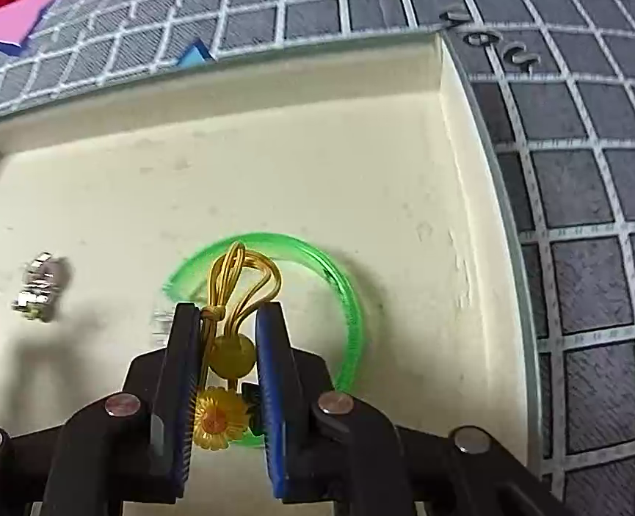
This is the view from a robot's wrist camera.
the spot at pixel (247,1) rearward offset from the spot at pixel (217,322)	122 millimetres
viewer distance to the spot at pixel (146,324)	169 millimetres
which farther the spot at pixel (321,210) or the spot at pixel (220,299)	the spot at pixel (321,210)
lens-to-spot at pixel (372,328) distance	158 millimetres
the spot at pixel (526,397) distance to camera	114 millimetres
